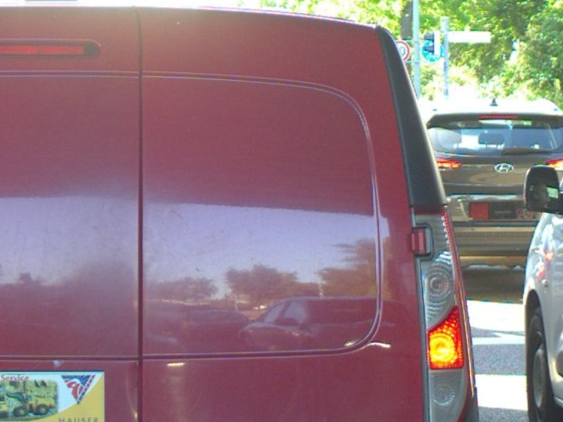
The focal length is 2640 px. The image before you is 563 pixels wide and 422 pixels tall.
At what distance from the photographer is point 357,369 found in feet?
16.8

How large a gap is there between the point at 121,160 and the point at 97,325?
33cm

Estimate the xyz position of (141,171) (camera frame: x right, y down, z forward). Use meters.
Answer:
(-0.27, -0.08, 5.15)

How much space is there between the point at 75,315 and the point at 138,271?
15 cm

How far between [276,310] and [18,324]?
0.50 m

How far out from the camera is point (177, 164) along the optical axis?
5110 millimetres

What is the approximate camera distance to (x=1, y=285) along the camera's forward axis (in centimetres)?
508

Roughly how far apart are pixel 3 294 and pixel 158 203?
1.14 feet

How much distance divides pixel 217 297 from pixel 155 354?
16 cm

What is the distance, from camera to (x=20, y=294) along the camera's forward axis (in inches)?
198

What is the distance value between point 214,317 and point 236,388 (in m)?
0.14

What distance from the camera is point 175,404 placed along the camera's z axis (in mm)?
5061

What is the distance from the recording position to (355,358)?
16.9 ft

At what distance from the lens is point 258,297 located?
5.09 m

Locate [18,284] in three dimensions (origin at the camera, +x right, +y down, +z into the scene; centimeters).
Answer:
(-50, 14, 504)

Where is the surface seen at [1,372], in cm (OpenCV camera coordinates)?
(-54, 31, 503)

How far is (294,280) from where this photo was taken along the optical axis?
5.13 meters

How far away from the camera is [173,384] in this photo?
508 centimetres
